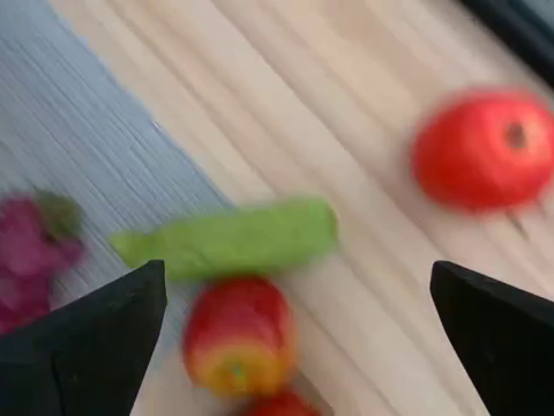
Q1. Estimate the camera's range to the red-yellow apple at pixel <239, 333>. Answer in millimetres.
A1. Close to 177 millimetres.

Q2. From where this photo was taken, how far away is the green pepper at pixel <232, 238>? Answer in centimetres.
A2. I'd estimate 20.0 centimetres.

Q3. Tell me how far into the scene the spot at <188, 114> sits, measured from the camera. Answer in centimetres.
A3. The spot at <188, 114> sits about 24.8 centimetres away.

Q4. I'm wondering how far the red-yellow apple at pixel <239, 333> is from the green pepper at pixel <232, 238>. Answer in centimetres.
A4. Looks like 5.0 centimetres.

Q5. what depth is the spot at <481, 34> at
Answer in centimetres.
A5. I'd say 26.5 centimetres.

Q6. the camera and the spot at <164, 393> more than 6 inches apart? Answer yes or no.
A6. yes

